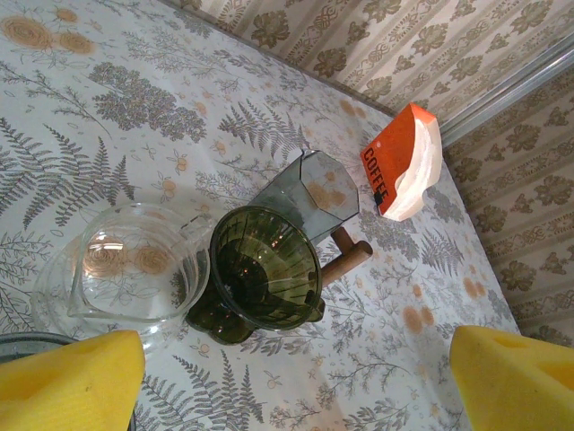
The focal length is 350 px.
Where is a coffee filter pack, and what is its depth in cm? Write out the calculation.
Position in the image: (404, 162)
Edges: (374, 197), (438, 131)
Size in the image = √((438 - 374)² + (197 - 131)²) = 92 px
True size ≈ 14.0 cm
Depth = focal length × true size / size in the image = 350 × 14.0 / 92 = 53.3 cm
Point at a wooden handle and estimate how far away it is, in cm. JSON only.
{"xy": [345, 260], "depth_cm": 35.6}
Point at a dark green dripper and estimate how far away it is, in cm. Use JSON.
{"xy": [265, 269], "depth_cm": 33.1}
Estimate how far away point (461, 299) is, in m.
0.603
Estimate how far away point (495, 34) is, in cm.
68.5
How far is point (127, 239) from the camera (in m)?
0.302
